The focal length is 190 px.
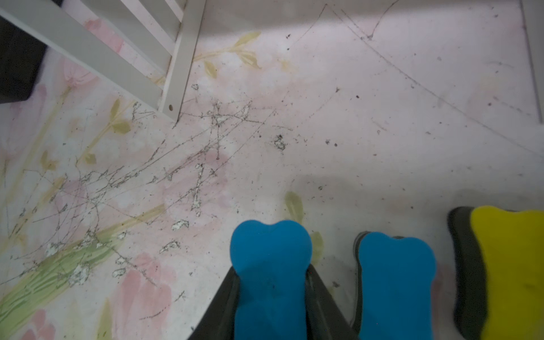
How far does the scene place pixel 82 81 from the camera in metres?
0.252

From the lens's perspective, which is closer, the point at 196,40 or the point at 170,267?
the point at 170,267

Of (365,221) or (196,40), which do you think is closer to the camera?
(365,221)

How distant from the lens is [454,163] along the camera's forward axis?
12.7 cm

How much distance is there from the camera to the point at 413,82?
0.474ft

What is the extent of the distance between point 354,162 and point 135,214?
0.667ft

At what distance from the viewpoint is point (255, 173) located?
6.35 inches

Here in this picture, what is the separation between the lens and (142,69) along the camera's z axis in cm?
22.7

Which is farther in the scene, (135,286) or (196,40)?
(196,40)

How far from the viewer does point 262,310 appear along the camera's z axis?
77mm

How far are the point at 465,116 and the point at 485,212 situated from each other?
6.6 cm

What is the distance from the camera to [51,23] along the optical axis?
0.103 m

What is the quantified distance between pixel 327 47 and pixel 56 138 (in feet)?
1.103

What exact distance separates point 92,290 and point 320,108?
25.8 centimetres

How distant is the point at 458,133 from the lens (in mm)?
130

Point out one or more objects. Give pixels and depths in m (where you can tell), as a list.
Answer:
- blue eraser (271, 250): 0.085 m
- yellow eraser (512, 271)
- mat (382, 132): 0.142 m

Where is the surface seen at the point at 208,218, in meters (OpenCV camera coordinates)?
(-0.052, 0.042, 0.163)

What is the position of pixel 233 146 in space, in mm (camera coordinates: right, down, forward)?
(-32, -17, 173)
